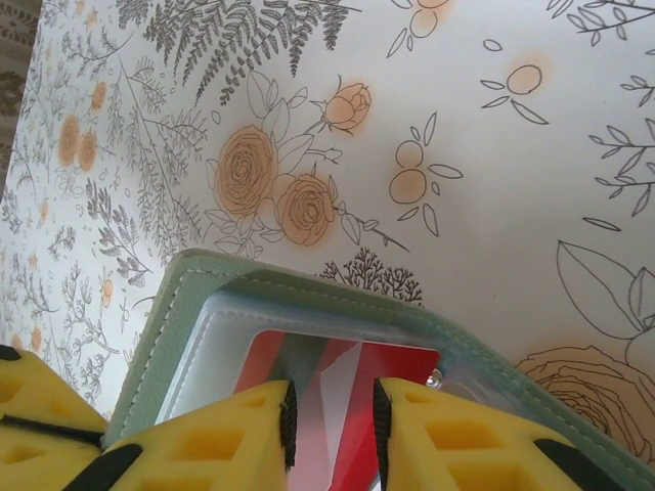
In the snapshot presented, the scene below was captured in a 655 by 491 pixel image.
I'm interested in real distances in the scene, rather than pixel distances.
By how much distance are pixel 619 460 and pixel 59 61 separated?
16.76 inches

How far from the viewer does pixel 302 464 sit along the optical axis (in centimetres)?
10.5

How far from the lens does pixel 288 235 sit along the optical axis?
0.155 metres

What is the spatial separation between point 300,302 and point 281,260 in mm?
70

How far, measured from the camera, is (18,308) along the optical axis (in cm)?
35.7

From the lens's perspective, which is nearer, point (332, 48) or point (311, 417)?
point (311, 417)

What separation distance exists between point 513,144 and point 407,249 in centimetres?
4.1

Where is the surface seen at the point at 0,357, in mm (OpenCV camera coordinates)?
(-81, 28, 97)

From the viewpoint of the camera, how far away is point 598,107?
0.095 metres

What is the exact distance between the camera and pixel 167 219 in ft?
0.690

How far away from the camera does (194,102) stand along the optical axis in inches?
7.91

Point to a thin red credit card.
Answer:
(403, 373)

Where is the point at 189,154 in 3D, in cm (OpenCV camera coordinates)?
(-7.1, -4.5, 20.1)

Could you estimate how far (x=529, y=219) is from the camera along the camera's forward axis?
0.103 metres

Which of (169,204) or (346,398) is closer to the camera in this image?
(346,398)

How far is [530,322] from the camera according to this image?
10.1 centimetres

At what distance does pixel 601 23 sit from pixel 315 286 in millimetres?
93

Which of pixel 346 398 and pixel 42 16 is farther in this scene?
pixel 42 16
